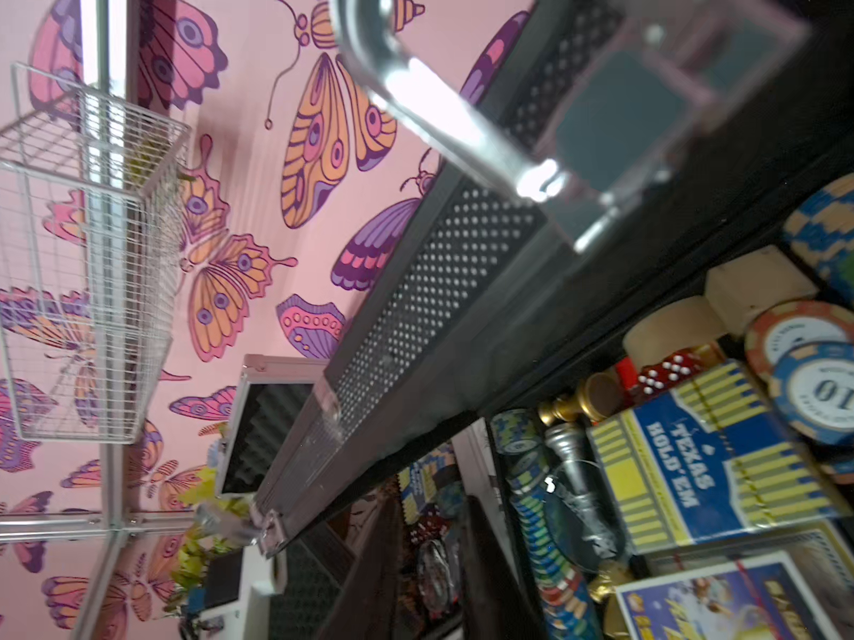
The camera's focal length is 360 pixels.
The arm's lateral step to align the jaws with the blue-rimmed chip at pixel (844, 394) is 6 inches right.
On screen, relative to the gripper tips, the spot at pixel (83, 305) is higher.
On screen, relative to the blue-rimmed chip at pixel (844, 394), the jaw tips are lower.
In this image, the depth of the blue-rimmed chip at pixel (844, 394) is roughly 5 inches.
